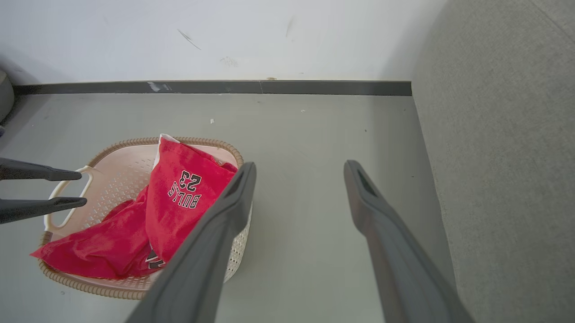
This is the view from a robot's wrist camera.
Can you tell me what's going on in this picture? Gripper fingers reach over a grey floor where a light woven-look basket holds a red jersey-like item, with a white wall behind and a grey surface on the right.
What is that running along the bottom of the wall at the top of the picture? It is a dark skirting board.
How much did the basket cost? The photo can't tell me that.
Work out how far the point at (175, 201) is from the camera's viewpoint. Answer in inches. roughly 14.4 inches
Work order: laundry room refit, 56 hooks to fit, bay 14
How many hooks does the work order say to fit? 56 hooks
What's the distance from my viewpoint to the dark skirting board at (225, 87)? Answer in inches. roughly 24.9 inches
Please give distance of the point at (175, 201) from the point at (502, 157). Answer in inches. roughly 16.9 inches
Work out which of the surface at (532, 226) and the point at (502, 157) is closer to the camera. the surface at (532, 226)
